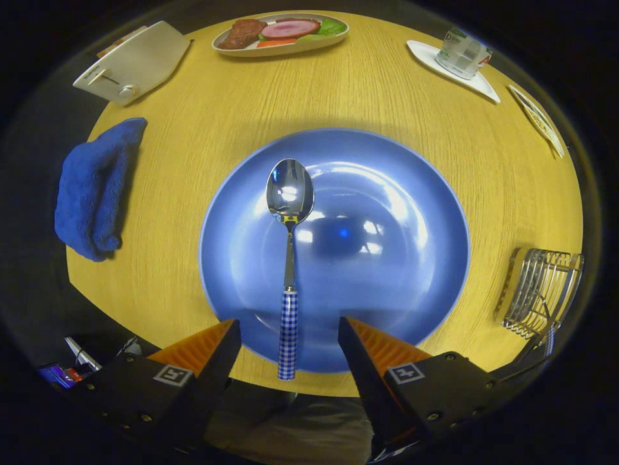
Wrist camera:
Question: Say the depth of pixel <331, 170>. Round it.
Answer: 0.16 m

Question: Quick one: depth of the round table seen at <184, 194>? Round it.
Answer: 0.17 m

Question: How far from the camera would you say pixel <264, 217> is? Round it.
Answer: 0.16 m

Question: What distance separates pixel <187, 101> from the round table seen at <184, 194>? Round it.
Answer: 0.14 m

Question: How far is pixel <306, 304> from me, looking through this camera? Round it.
Answer: 0.16 m

Question: What's the depth of pixel <404, 132> in this frame? Round it.
Answer: 0.16 m

Question: How distant is pixel <404, 132> from pixel <331, 170>? Round it.
Answer: 0.09 m

